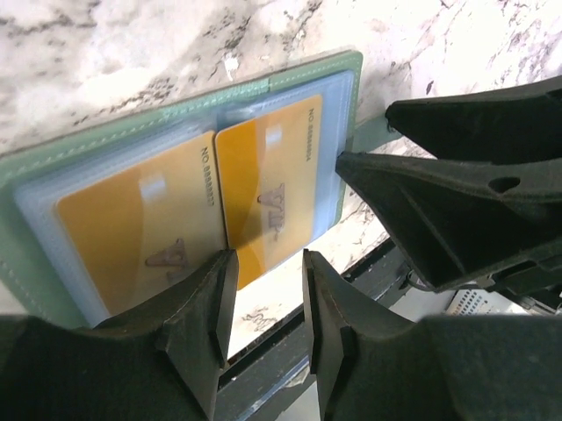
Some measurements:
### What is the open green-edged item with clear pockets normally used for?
It is normally used for storing and carrying cards.

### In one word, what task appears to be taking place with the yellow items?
Organizing

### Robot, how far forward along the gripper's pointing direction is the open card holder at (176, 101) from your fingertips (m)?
0.019 meters

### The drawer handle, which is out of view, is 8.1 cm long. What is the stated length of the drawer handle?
The drawer handle is 8.1 cm long.

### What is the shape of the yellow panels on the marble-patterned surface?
The yellow panels are rectangular.

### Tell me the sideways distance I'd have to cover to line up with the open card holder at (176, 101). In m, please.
0.029 meters left

